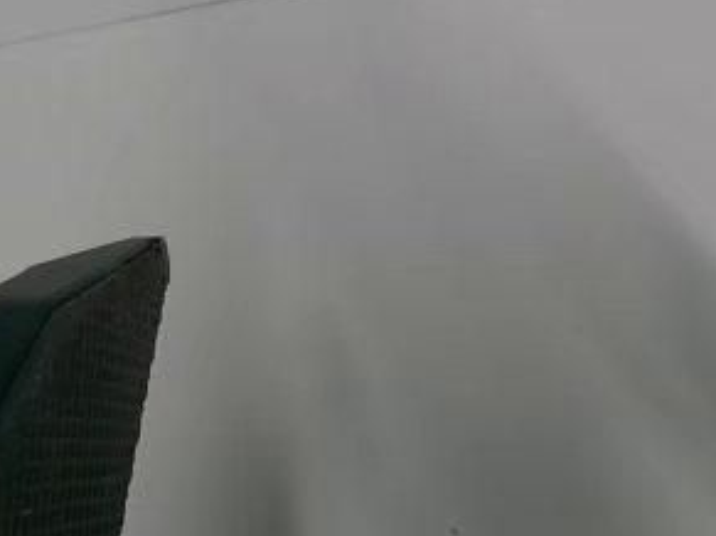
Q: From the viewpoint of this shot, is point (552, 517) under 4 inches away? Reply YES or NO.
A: NO
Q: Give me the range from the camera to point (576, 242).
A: Close to 188 millimeters.
